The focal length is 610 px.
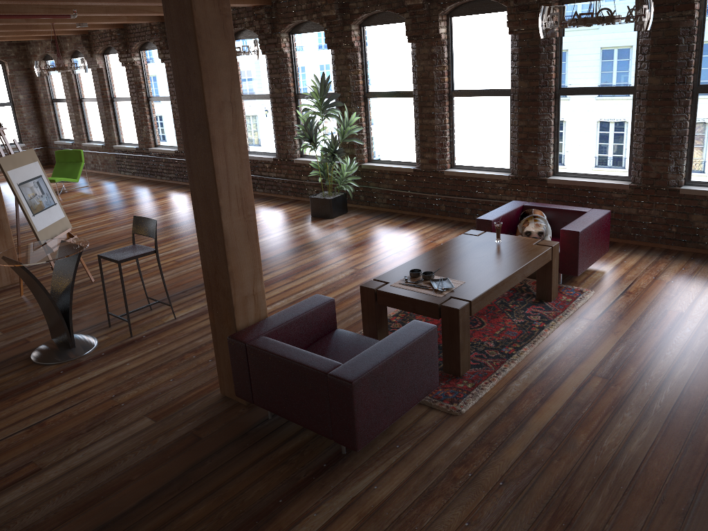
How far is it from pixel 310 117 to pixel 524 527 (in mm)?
6552

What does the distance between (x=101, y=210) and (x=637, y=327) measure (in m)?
8.87

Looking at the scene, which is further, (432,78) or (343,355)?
(432,78)

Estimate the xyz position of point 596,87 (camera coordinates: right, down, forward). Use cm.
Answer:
(277, -171, 699)

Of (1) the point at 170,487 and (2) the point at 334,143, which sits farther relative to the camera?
(2) the point at 334,143

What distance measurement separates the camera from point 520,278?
499cm

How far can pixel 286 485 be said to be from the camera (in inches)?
136

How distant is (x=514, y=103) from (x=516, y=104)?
0.06 metres

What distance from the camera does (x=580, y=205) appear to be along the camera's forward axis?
7.28 metres

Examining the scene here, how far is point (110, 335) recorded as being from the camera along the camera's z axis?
5584 mm

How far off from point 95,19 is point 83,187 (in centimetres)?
390

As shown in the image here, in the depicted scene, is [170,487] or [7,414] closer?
[170,487]

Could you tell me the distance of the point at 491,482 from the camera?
3.35 meters

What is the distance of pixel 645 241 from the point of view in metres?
6.92

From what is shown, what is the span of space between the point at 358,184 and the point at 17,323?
4.89 metres

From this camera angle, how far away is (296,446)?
12.5 feet

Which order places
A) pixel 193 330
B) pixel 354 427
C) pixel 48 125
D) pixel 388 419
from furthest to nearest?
pixel 48 125, pixel 193 330, pixel 388 419, pixel 354 427

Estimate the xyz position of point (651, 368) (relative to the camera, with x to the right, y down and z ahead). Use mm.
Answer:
(2126, 940, 4374)

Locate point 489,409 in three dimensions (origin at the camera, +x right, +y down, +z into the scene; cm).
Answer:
(89, 113, 403)

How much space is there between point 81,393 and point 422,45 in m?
5.88

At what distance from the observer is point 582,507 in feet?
10.3

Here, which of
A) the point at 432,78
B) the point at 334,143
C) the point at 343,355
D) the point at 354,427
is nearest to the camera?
the point at 354,427

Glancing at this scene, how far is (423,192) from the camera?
28.6 feet
